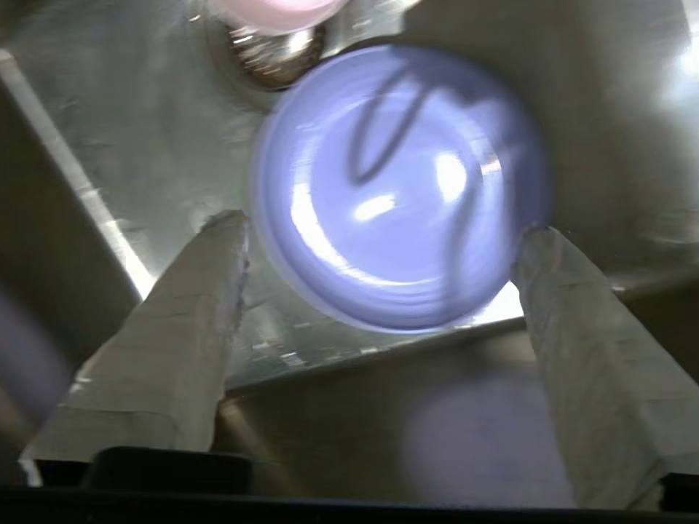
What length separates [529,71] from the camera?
0.301m

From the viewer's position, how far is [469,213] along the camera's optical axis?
33.2 centimetres

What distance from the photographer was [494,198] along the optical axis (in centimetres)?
32.8

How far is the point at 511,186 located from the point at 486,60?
0.084 meters

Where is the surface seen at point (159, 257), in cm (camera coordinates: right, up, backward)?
(-17.5, 0.4, -42.7)

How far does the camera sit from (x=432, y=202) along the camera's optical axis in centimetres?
33.3

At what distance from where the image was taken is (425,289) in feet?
1.170

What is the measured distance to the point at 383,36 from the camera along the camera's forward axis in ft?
0.993

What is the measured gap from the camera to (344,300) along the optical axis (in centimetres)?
37.3

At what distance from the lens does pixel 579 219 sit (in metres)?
0.331

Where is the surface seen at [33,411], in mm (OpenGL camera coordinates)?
(-242, -115, -349)

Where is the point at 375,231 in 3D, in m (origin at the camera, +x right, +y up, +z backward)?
(0.019, 0.023, -0.351)

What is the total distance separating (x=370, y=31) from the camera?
0.304m

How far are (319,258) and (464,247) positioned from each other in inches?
4.38
